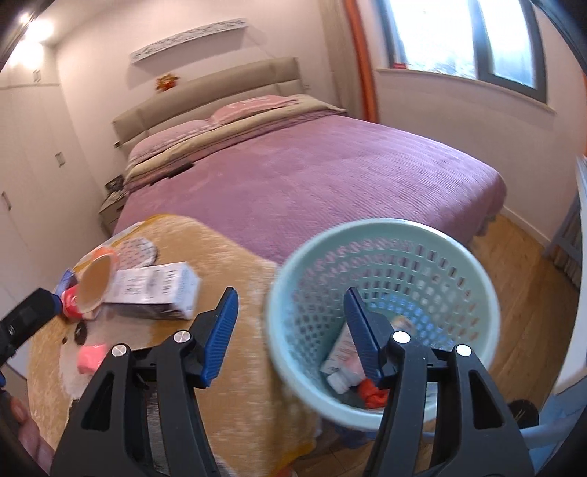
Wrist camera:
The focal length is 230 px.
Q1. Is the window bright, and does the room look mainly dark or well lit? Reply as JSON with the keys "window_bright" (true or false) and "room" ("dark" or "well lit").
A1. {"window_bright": true, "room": "well lit"}

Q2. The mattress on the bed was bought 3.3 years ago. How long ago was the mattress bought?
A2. 3.3 years ago

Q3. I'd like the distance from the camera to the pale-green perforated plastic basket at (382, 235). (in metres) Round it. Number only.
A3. 0.3

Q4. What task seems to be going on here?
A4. Tidying items into a basket

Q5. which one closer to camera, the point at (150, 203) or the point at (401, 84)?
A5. point at (150, 203)

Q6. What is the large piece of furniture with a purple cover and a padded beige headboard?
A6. It is a bed.

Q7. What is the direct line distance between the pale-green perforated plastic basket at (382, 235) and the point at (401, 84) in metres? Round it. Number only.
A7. 2.0

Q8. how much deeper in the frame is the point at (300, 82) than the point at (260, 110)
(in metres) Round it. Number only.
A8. 0.5

